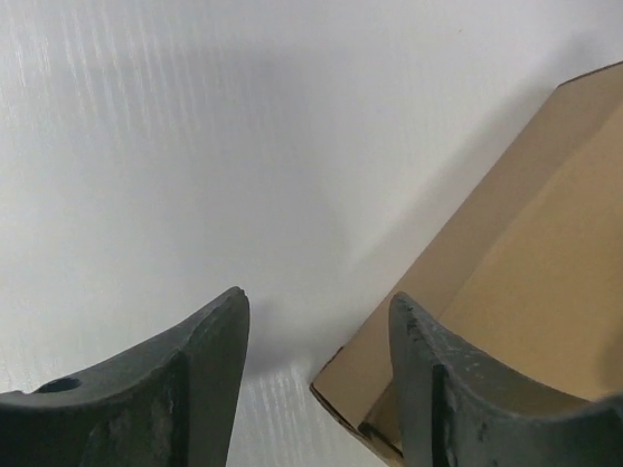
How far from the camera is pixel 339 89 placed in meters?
0.189

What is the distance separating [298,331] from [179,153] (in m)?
0.078

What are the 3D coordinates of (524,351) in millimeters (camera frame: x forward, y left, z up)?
(161, -73, -40)

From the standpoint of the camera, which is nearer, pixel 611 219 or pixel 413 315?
pixel 413 315

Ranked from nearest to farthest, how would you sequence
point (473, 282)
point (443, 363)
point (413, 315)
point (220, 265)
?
point (443, 363) < point (413, 315) < point (473, 282) < point (220, 265)

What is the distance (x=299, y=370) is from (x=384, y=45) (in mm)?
134

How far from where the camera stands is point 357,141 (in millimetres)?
192

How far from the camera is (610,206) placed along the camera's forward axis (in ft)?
0.560

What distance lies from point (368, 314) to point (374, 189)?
0.051 meters

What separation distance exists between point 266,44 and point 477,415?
0.156 meters

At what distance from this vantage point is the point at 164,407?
8.0cm

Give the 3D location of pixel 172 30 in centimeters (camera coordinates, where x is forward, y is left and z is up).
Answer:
(16.9, 4.7, 7.0)

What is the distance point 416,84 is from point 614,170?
0.272 feet

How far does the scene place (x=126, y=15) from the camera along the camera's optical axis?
164 millimetres

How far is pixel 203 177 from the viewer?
173mm

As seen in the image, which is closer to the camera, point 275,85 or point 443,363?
point 443,363

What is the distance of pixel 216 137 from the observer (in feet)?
0.572

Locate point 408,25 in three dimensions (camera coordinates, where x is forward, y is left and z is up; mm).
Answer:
(198, -40, 86)

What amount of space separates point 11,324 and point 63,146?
0.192 ft

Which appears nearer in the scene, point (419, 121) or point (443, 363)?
point (443, 363)

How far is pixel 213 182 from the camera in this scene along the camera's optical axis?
17.4cm

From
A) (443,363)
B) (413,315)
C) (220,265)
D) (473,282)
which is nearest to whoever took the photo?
(443,363)

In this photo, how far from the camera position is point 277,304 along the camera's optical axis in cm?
18.3
